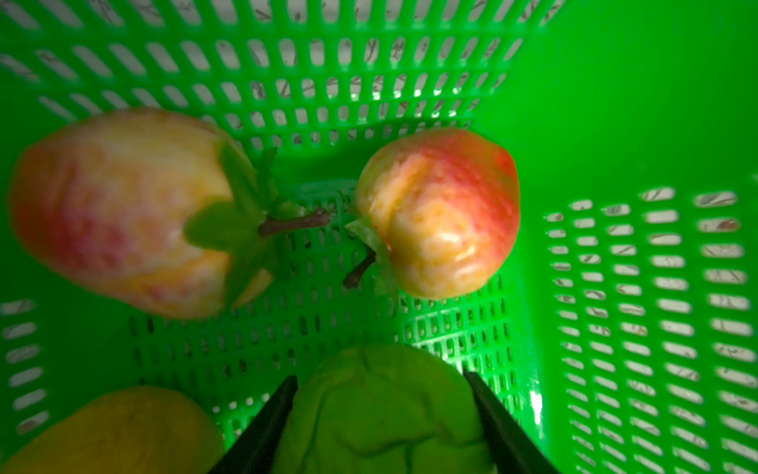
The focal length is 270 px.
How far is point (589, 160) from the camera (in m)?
0.102
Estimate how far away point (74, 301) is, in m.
0.100
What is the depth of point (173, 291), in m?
0.063
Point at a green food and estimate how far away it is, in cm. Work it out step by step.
Pixel: (385, 413)
Endpoints: (292, 409), (476, 409)
Apparent size = 476 − 292 = 184 px
Physical size ≈ 4.9 cm
Depth = focal length × physical size / apparent size = 270 × 4.9 / 184 = 7.2 cm
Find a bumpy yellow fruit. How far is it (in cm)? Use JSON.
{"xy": [143, 430], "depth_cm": 8.1}
